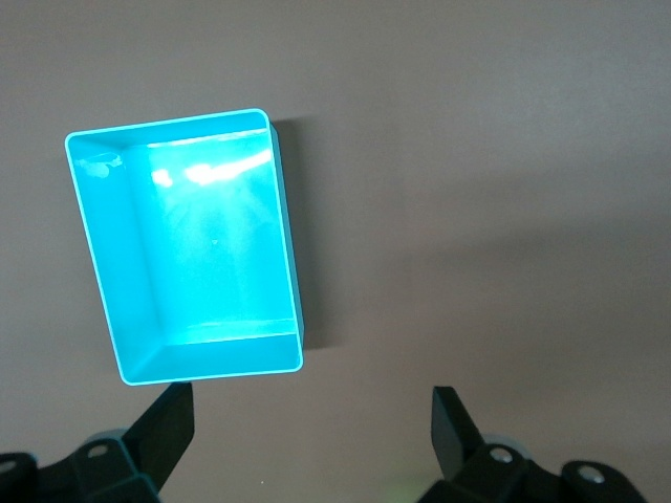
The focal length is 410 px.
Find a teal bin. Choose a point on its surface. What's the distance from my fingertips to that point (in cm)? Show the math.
Where the fingertips would meet: pixel (313, 409), depth ≈ 16.4 cm
Teal bin: pixel (182, 199), depth ≈ 57.6 cm
Forward = object depth − fingertip depth = 57.6 − 16.4 = 41.2 cm
Right of the fingertips ≈ -21.1 cm
Down from the fingertips ≈ -14.2 cm
Straight-line distance = √(forward² + right² + down²) = √(41.2² + (-21.1)² + (-14.2)²) = 48.4 cm
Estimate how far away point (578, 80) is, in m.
0.529
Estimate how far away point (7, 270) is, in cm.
60.1
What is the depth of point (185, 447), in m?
0.143
